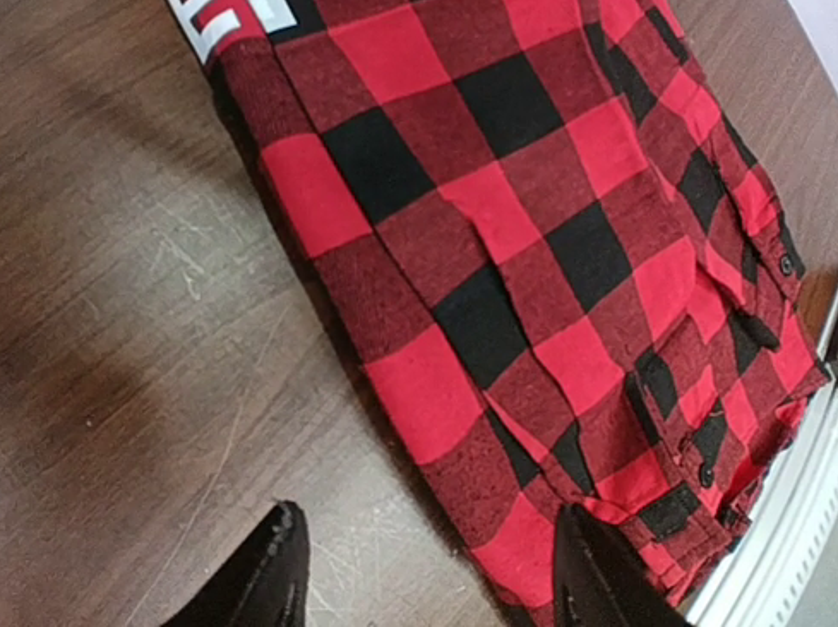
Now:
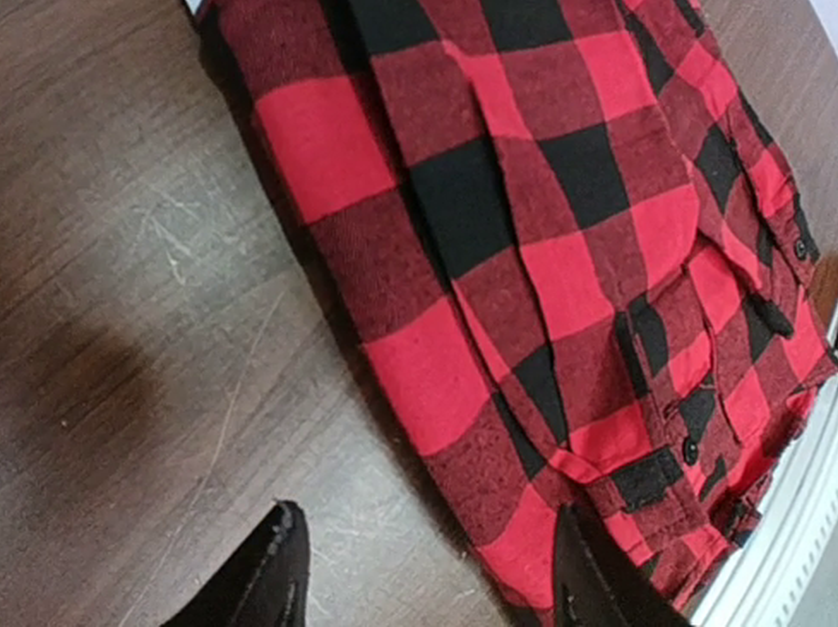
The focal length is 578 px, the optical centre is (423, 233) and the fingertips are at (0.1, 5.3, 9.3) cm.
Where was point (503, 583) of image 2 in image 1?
[497, 582]
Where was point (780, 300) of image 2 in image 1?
[765, 315]
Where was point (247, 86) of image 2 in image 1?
[253, 136]
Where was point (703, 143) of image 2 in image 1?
[686, 167]
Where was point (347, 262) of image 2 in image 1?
[347, 291]
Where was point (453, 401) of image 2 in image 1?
[446, 415]
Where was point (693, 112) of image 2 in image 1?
[675, 138]
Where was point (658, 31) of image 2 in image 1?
[642, 62]
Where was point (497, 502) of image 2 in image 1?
[490, 508]
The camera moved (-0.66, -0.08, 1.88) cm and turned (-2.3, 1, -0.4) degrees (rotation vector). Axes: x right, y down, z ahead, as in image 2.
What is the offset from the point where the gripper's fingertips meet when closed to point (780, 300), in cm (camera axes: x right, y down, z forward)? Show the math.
In image 1: (765, 315)
Lens distortion: too large to triangulate
Estimated depth ≈ 27.6 cm
Right of the camera ≈ 19.7 cm
Down from the camera ≈ 3.7 cm
From the fingertips = (right, down, depth) - fingertips = (19.7, 3.7, 27.6) - (0.1, 5.3, 9.3) = (19.6, -1.6, 18.3) cm
Between the fingers? no
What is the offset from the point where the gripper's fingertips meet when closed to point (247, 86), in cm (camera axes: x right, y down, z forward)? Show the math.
In image 1: (253, 136)
Lens distortion: too large to triangulate
Estimated depth ≈ 16.0 cm
Right of the camera ≈ -5.2 cm
Down from the camera ≈ -4.3 cm
From the fingertips = (right, down, depth) - fingertips = (-5.2, -4.3, 16.0) - (0.1, 5.3, 9.3) = (-5.3, -9.6, 6.7) cm
Between the fingers? no
